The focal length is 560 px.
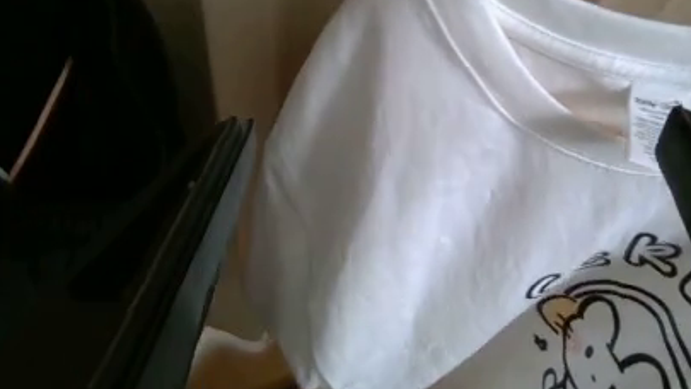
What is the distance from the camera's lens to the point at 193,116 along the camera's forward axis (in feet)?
2.23

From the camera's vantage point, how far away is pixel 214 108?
2.230 feet

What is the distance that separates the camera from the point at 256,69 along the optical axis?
659mm

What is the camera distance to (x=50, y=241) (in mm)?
341
